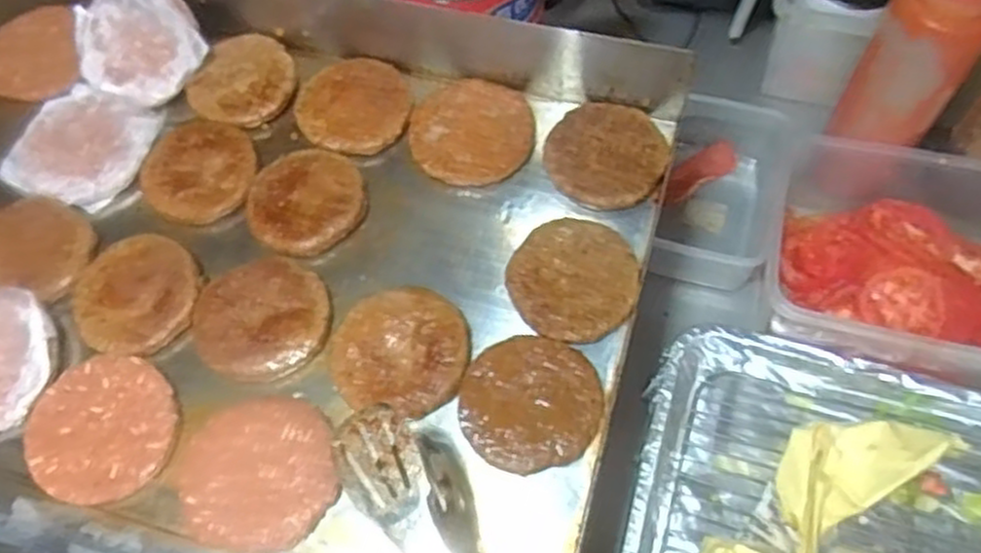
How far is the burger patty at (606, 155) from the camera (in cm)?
60.2
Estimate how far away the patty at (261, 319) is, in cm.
55.6
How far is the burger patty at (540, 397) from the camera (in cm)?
51.8
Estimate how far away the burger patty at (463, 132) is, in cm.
62.3
